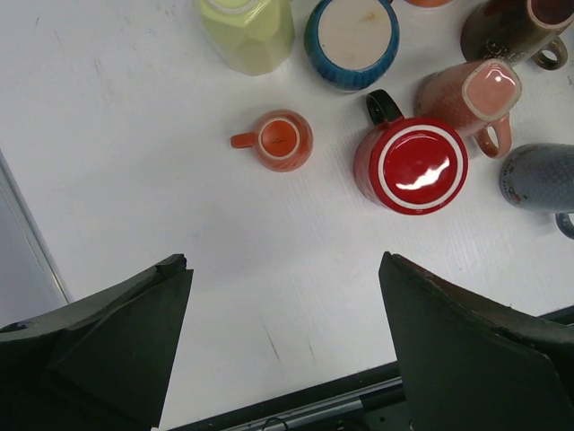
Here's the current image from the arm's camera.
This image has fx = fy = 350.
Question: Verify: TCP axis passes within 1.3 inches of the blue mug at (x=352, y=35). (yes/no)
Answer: No

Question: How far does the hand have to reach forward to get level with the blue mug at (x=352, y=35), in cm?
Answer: 22.6 centimeters

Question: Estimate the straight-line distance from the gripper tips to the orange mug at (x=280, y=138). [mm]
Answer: 196 millimeters

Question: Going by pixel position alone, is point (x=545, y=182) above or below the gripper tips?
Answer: Above

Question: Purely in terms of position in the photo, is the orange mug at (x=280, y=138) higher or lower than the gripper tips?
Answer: Higher

